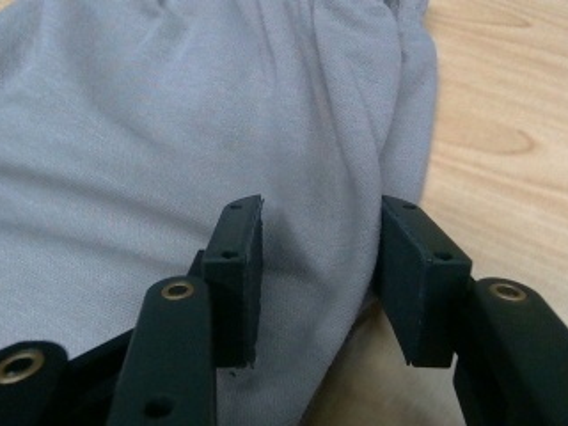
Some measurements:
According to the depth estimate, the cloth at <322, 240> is 0.10 meters from the camera.
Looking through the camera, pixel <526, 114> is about 0.14 meters away.
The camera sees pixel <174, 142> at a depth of 0.12 meters.
